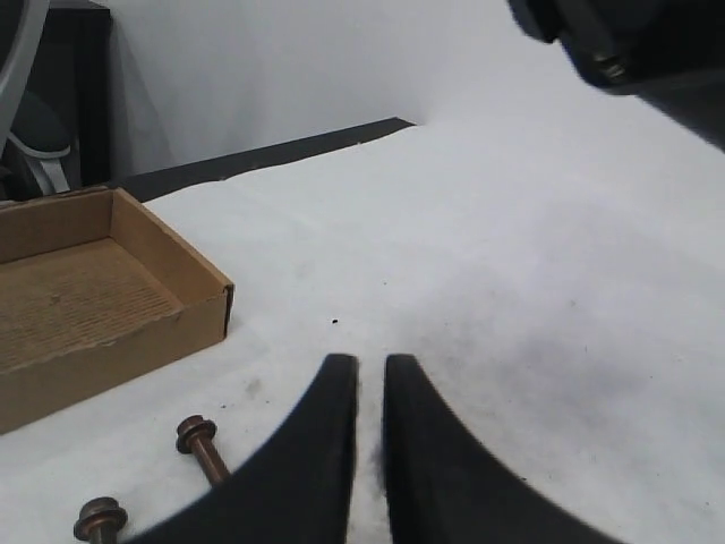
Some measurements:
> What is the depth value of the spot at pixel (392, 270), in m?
approximately 0.463 m
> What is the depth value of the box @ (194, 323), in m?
approximately 0.328 m
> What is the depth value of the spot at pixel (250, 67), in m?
approximately 1.040 m
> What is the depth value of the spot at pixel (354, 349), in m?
approximately 0.368 m
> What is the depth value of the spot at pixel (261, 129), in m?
approximately 1.078 m
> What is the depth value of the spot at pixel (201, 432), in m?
approximately 0.279 m
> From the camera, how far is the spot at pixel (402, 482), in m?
approximately 0.087 m
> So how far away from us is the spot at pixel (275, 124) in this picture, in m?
approximately 1.049 m
